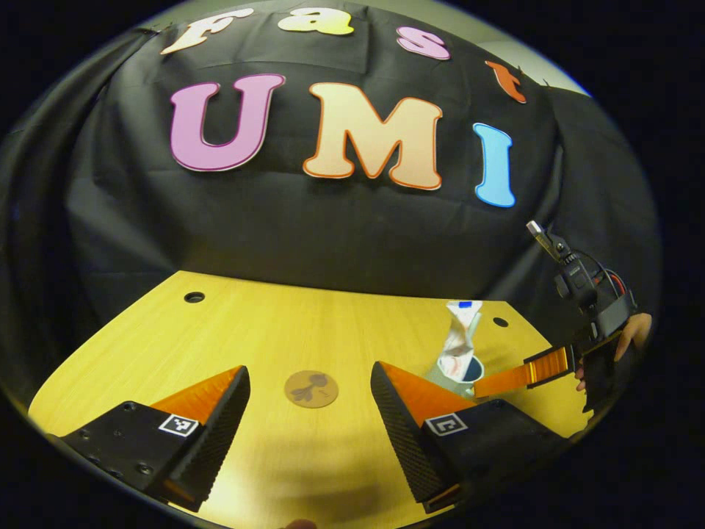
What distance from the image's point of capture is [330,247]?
58.5 cm

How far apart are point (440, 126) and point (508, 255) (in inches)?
20.30

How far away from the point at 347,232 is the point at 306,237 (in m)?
0.102

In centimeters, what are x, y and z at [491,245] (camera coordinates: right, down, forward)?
(44.8, -6.9, 65.5)

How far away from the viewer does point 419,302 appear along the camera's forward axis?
0.670 m

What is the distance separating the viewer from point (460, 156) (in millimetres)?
528

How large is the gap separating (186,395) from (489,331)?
0.677 meters

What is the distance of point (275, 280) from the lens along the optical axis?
0.609 metres

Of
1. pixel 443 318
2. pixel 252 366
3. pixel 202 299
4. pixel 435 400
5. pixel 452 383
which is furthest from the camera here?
pixel 443 318

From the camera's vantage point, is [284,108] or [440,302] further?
[440,302]

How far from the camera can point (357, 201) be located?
54.2 cm

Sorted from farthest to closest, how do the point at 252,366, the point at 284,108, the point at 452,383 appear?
the point at 284,108
the point at 252,366
the point at 452,383

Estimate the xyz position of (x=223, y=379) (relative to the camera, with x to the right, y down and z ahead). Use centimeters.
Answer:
(-7.0, 7.5, 10.3)

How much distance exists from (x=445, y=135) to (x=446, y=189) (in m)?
0.169

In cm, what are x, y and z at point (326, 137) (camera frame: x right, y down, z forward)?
(-4.6, -32.7, 46.0)

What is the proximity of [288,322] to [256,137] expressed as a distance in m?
0.480

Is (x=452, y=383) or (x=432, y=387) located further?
(x=452, y=383)

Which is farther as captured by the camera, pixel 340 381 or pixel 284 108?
pixel 284 108

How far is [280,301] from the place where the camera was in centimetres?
54.8

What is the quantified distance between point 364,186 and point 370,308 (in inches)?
13.46

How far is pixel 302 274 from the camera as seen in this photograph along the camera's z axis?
609 mm

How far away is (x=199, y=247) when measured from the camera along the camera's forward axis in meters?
0.530

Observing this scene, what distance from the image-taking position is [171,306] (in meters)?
0.415
